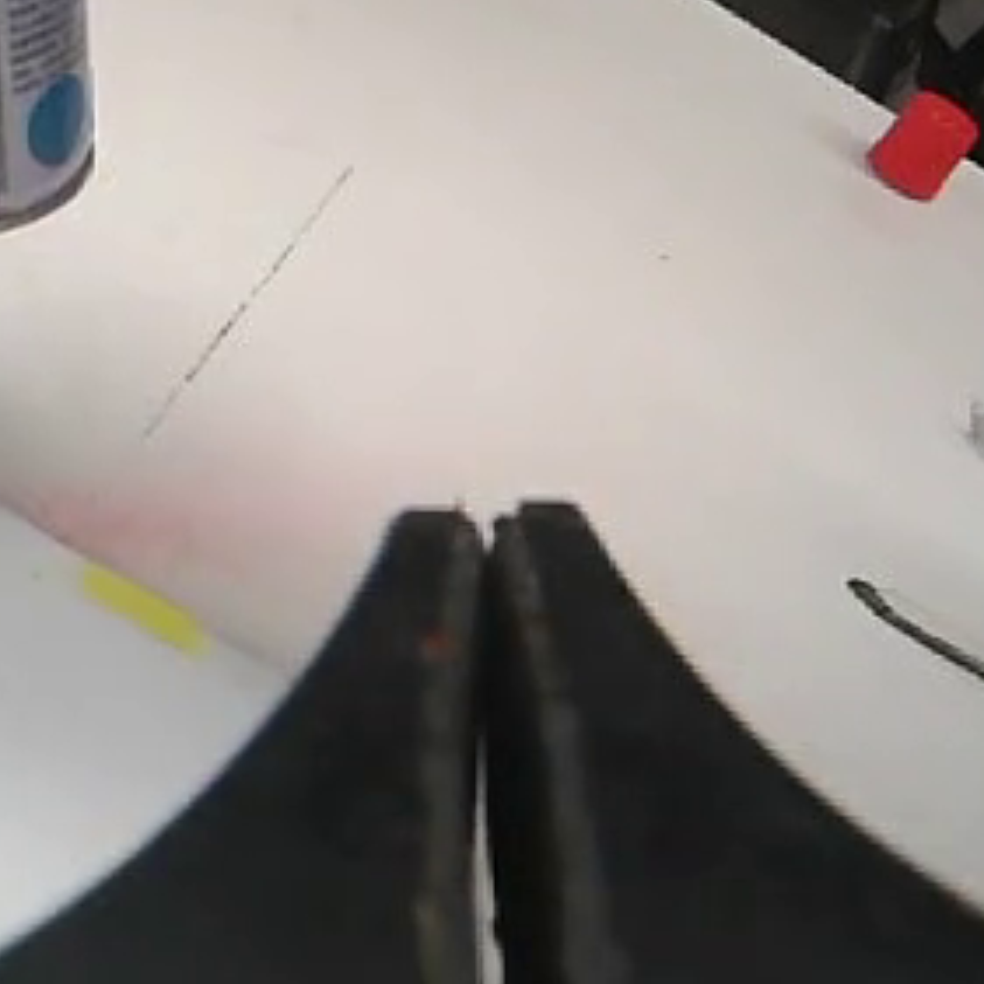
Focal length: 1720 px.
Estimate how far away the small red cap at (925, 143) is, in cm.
72.6
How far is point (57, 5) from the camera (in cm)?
29.1
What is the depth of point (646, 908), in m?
0.07
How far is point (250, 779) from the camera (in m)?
0.08
